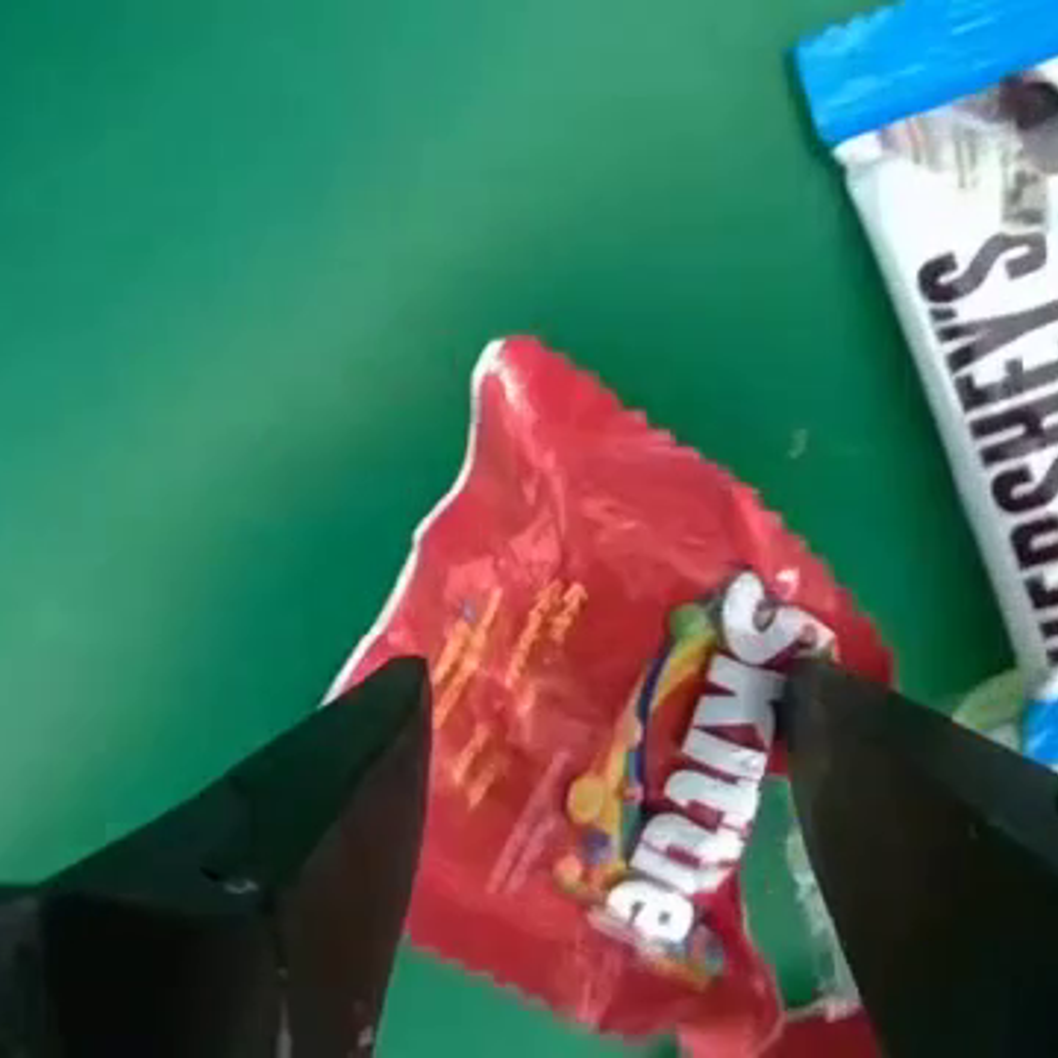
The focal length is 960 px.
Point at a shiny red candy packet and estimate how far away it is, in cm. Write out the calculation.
Pixel: (609, 603)
Edges: (500, 983), (727, 473)
Span in the image = √((727 - 500)² + (983 - 473)²) = 558 px
Physical span ≈ 6.5 cm
Distance from the camera = focal length × physical span / span in the image = 960 × 6.5 / 558 = 11.2 cm
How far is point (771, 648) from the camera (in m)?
0.105
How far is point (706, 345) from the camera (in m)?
0.119
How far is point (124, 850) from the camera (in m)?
0.064
